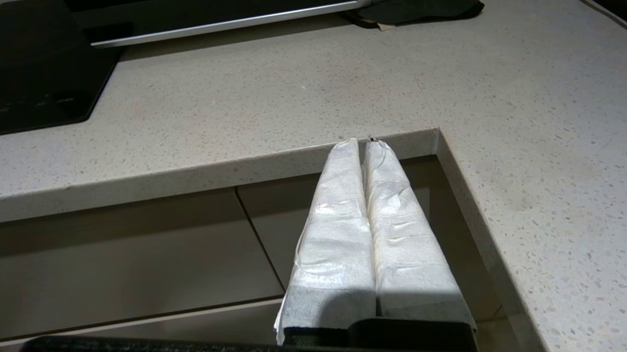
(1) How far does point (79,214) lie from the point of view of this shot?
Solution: Point (79,214) has a depth from the camera of 37.8 cm.
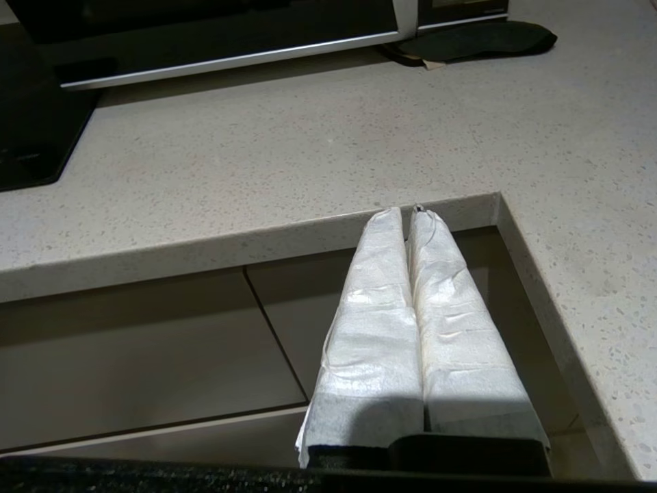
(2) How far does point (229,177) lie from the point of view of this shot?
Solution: Point (229,177) has a depth from the camera of 39.5 cm.
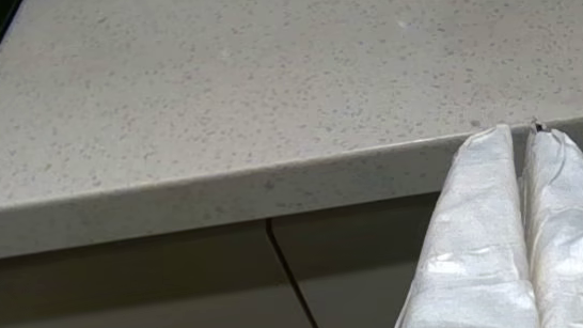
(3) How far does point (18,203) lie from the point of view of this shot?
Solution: Point (18,203) has a depth from the camera of 38.5 cm.
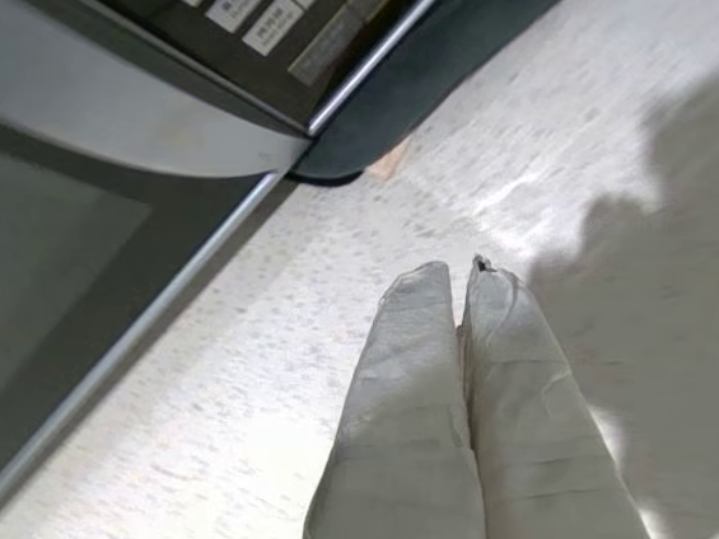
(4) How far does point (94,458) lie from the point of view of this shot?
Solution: Point (94,458) has a depth from the camera of 42.0 cm.
